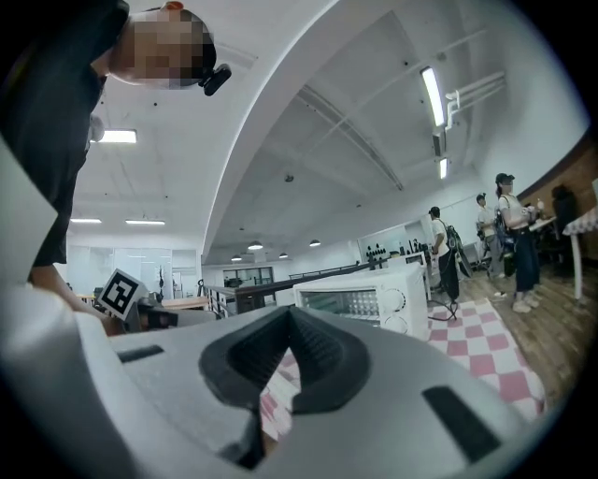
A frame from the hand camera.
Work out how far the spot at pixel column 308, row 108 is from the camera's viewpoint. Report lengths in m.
1.87 m
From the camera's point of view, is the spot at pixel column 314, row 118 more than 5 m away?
no
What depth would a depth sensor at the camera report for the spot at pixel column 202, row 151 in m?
2.38 m
